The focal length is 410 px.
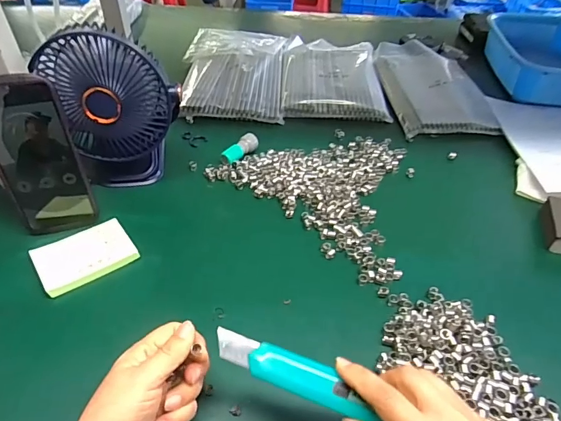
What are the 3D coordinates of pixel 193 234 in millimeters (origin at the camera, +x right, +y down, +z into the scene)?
(-103, 29, 482)

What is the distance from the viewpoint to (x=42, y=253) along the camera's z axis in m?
0.436

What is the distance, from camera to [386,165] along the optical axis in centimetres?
59.9

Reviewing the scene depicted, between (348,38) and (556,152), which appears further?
(348,38)

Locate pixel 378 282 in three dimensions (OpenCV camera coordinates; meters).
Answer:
(0.105, 0.077, 0.430)

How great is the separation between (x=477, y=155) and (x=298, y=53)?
436mm

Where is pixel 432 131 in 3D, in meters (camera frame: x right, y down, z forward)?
(0.250, -0.128, 0.680)

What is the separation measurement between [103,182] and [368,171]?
36.6 centimetres

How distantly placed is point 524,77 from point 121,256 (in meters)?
0.750

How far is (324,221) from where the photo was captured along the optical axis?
0.499 m

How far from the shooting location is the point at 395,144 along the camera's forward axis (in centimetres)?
64.9

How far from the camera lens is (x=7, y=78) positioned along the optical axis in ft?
1.293

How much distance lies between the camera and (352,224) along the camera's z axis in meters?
0.492

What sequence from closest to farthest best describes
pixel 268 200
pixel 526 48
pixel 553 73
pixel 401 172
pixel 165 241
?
1. pixel 165 241
2. pixel 268 200
3. pixel 401 172
4. pixel 553 73
5. pixel 526 48

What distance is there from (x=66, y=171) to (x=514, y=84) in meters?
0.769

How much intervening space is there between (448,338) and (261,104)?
1.593 feet

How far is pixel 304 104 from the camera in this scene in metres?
0.709

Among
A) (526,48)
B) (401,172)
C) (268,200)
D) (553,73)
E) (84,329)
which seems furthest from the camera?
(526,48)

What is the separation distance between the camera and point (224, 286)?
422mm

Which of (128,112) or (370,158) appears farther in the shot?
(370,158)

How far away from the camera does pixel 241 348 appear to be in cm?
28.3

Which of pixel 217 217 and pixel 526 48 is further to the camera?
pixel 526 48

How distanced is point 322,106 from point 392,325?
1.431 feet
